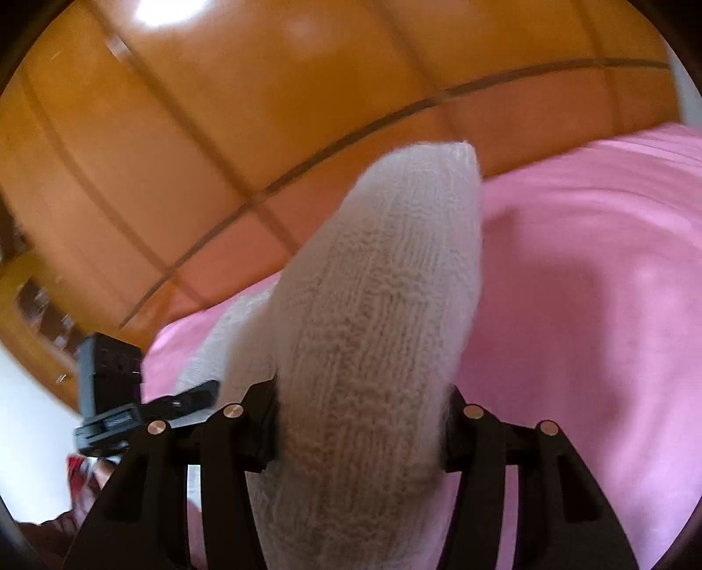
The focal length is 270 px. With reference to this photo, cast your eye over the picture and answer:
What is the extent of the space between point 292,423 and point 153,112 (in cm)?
62.0

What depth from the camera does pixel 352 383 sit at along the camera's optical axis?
9.0 centimetres

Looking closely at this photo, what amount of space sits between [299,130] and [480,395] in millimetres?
468

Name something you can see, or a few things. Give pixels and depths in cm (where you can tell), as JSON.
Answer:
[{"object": "wooden shelf", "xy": [40, 307]}, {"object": "wooden headboard", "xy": [220, 132], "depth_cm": 40.1}]

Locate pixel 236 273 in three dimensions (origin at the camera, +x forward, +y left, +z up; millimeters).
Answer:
(672, 307, 44)

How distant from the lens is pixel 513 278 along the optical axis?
0.256 metres

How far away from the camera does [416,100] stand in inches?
13.98

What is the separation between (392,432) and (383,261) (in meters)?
0.068

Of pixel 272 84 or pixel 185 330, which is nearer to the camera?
pixel 272 84

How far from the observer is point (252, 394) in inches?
3.94

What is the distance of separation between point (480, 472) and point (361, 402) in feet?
0.152

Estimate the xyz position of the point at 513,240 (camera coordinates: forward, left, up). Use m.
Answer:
(0.289, -0.200, 0.062)

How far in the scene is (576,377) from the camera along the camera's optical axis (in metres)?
0.160

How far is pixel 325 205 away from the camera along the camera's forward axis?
51.9 centimetres

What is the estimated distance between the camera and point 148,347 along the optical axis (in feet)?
3.546

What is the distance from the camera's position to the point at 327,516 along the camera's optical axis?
0.236 feet

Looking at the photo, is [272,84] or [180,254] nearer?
[272,84]

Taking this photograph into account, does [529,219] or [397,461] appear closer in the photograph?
[397,461]
